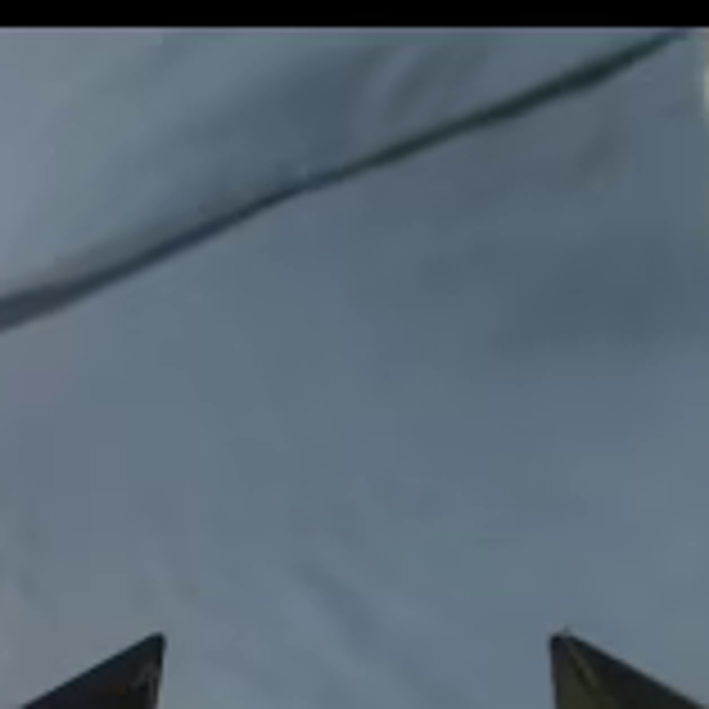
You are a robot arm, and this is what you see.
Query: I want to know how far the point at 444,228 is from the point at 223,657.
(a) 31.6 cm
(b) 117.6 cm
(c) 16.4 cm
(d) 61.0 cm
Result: c
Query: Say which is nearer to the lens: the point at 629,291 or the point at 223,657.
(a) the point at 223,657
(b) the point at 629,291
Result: b
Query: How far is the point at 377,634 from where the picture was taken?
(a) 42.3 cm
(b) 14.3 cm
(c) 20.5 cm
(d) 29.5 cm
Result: d
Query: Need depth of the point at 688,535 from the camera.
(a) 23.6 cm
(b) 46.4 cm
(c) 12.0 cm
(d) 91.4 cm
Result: a
